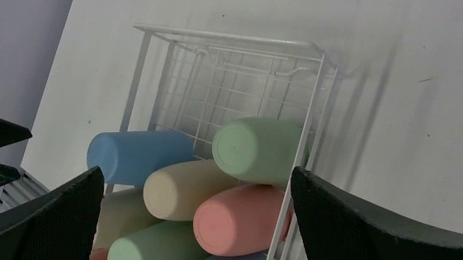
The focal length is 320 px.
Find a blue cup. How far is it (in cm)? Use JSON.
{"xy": [127, 157], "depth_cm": 38.1}
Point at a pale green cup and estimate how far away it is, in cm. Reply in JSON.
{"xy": [253, 148], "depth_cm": 29.5}
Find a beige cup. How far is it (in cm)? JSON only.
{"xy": [174, 190], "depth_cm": 34.6}
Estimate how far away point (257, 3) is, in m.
0.490
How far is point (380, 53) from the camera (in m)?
0.379
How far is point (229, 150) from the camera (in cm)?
31.0
